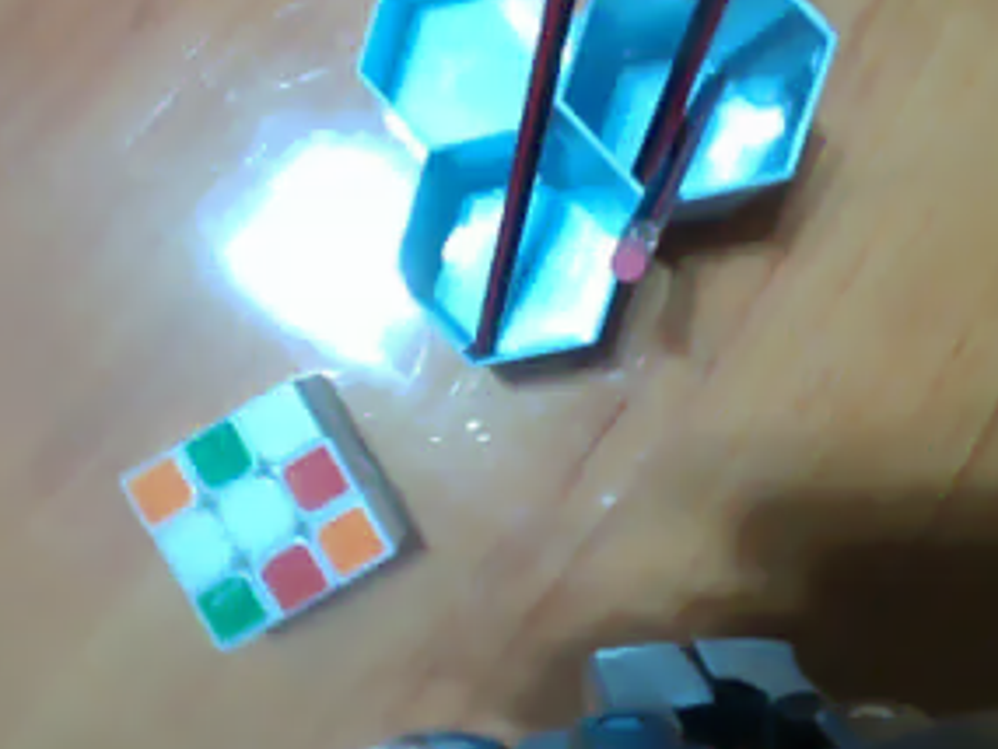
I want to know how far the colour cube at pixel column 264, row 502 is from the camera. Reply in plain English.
From the lens, the colour cube at pixel column 264, row 502 is about 422 millimeters away.

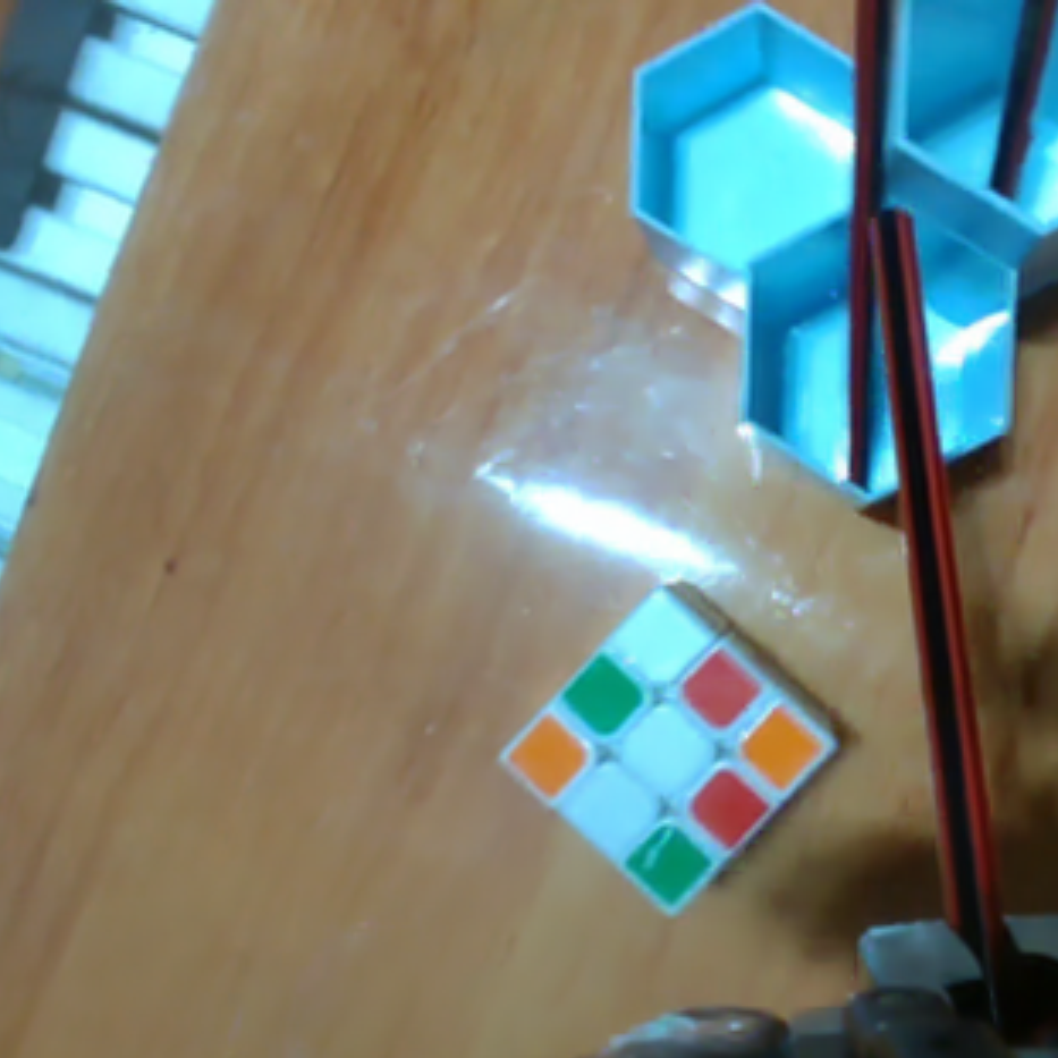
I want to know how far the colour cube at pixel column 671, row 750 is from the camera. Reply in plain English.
From the lens, the colour cube at pixel column 671, row 750 is about 349 millimeters away.

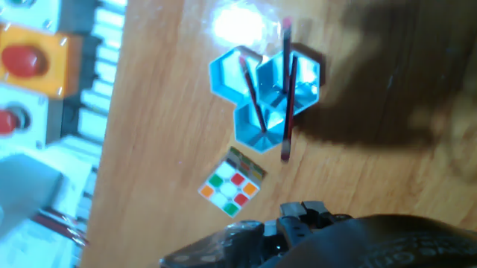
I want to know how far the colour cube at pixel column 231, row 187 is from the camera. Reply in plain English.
From the lens, the colour cube at pixel column 231, row 187 is about 405 millimeters away.

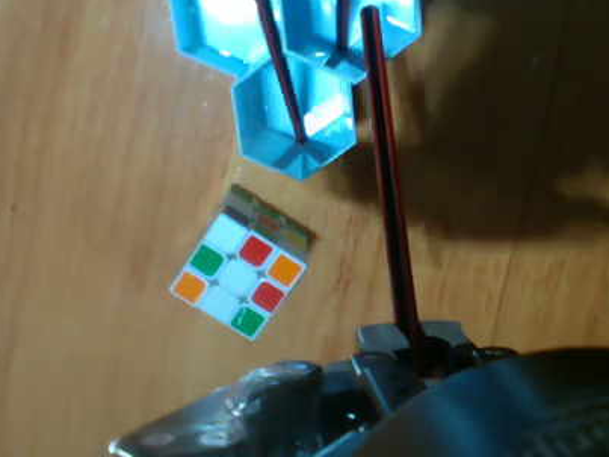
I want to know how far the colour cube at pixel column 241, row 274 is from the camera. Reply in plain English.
From the lens, the colour cube at pixel column 241, row 274 is about 369 millimeters away.

